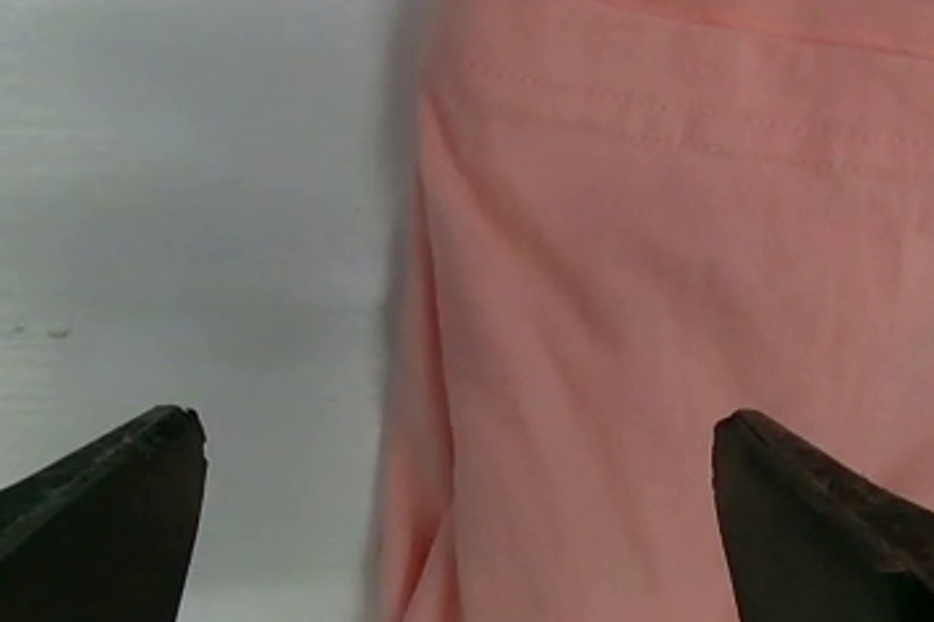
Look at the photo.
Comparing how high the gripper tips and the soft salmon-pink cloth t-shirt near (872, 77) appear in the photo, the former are lower.
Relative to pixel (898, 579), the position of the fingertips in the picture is higher.
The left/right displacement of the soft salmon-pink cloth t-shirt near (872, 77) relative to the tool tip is 8.4cm right.
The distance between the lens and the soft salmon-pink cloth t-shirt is 21.3cm.
